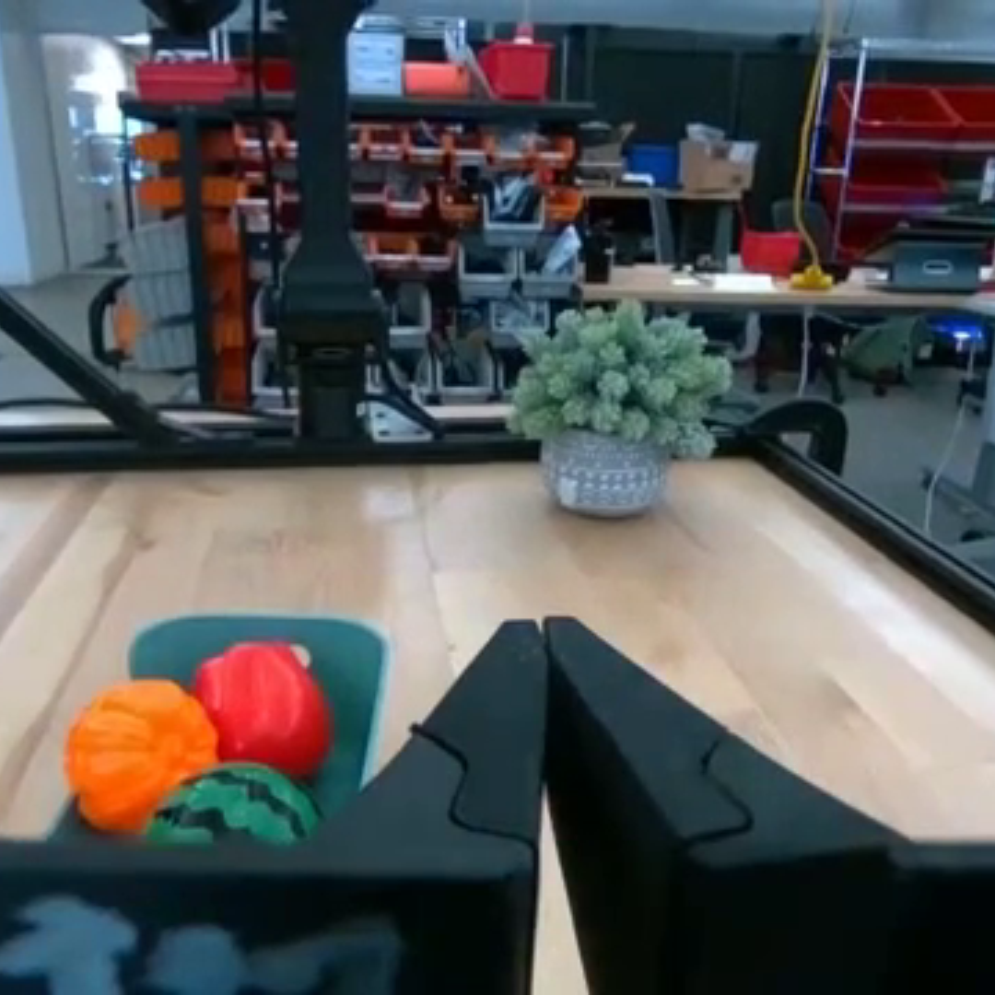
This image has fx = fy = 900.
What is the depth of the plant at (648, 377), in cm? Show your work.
Physical size ~ 13.4 cm
Edge pixels: (530, 363), (725, 387)
Size in the image = sqrt((725 - 530)**2 + (387 - 363)**2) = 196 px
Distance = focal length * physical size / size in the image = 900 * 13.4 / 196 = 61.5 cm
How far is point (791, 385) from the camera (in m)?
3.678
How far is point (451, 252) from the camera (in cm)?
215.6
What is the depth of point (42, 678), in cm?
43.1
